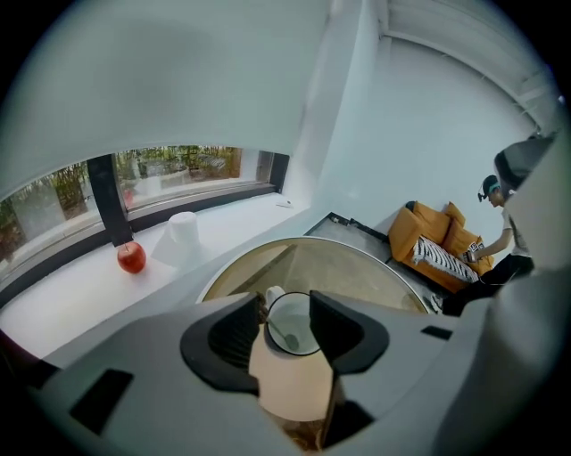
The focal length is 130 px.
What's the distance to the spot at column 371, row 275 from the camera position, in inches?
~16.6 inches.
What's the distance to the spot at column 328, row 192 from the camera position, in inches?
~45.1 inches.
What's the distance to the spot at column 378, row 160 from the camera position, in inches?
~50.6 inches.
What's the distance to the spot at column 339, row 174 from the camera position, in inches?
~46.5 inches.
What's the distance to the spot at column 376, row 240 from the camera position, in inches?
~63.7 inches.
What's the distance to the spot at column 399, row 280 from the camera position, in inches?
~14.0 inches.
